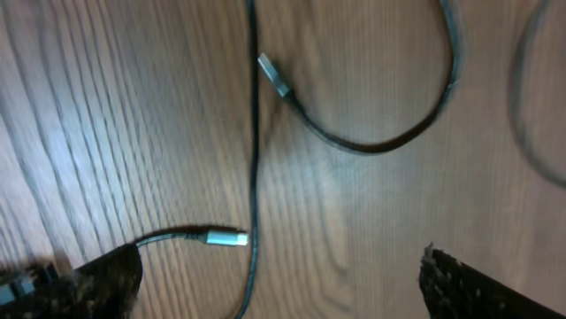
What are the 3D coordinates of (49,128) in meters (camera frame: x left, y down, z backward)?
(0.142, -0.019, -0.173)

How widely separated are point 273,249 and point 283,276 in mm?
26

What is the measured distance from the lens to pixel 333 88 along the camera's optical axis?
18.8 cm

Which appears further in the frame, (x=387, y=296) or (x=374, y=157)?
(x=387, y=296)

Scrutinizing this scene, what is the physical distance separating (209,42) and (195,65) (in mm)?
16

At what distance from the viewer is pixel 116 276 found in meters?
0.08

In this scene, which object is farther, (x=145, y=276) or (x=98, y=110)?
(x=145, y=276)

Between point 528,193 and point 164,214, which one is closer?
point 164,214

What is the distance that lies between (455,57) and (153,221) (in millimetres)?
234

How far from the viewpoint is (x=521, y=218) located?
0.24 m

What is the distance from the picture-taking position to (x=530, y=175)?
0.23 meters

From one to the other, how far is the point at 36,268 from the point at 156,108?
137 millimetres

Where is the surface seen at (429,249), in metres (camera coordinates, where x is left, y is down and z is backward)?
(-0.119, 0.073, -0.233)

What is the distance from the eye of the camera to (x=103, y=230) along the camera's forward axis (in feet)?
0.64

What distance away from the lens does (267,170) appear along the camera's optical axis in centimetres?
19.8

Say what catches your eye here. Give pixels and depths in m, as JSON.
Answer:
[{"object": "brown wood-grain bench", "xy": [105, 105], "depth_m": 0.173}, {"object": "small silvery plug", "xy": [228, 238], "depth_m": 0.205}]

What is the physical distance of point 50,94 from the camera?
16.8 centimetres

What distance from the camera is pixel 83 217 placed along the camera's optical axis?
0.625 feet
